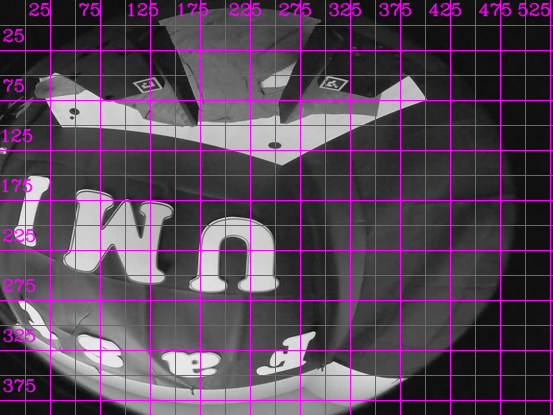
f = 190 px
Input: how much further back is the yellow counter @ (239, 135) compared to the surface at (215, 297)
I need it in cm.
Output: 10.7
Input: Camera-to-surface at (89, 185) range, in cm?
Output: 36.5
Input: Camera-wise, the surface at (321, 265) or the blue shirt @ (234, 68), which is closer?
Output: blue shirt @ (234, 68)
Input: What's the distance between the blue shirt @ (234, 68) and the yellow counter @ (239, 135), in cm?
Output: 35.2
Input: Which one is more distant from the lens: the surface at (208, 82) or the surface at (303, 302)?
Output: surface at (303, 302)
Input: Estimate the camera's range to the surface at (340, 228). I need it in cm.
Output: 88.8
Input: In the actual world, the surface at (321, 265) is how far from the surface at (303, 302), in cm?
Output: 21.3
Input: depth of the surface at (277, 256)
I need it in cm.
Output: 71.9
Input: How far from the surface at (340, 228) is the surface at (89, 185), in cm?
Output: 108.4
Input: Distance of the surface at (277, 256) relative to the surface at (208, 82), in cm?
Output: 71.3
